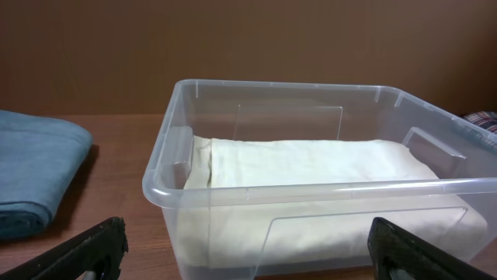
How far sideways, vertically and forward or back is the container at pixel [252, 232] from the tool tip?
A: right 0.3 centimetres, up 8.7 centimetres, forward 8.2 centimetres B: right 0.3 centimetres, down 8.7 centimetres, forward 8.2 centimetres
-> B: right 0.3 centimetres, down 8.7 centimetres, forward 8.2 centimetres
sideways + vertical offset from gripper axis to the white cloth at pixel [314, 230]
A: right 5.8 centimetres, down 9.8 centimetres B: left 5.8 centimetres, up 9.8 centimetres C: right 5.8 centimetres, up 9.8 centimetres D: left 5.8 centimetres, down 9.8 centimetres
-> A: right 5.8 centimetres, down 9.8 centimetres
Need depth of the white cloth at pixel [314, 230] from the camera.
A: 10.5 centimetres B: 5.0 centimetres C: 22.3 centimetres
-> C: 22.3 centimetres
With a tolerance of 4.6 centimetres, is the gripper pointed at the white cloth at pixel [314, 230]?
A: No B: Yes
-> A: No
